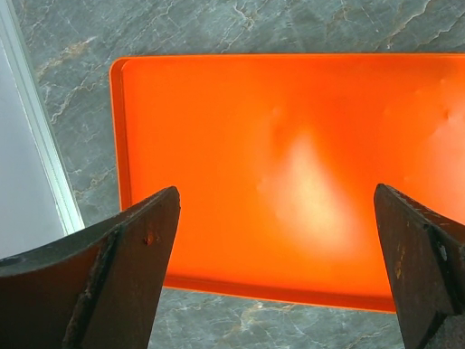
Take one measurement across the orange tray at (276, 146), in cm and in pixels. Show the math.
Real size ≈ 20.8 cm
Edge pixels: (327, 54), (327, 305)
Size in pixels = 305 - 54 = 251 px
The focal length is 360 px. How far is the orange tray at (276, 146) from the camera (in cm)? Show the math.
Depth = focal length · real size / size in pixels = 360 · 20.8 / 251 = 29.8 cm
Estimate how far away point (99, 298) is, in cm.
8.3
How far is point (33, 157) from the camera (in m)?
0.334
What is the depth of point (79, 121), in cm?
31.8
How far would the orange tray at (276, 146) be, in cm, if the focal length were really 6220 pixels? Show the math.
Depth = focal length · real size / size in pixels = 6220 · 20.8 / 251 = 515.4 cm
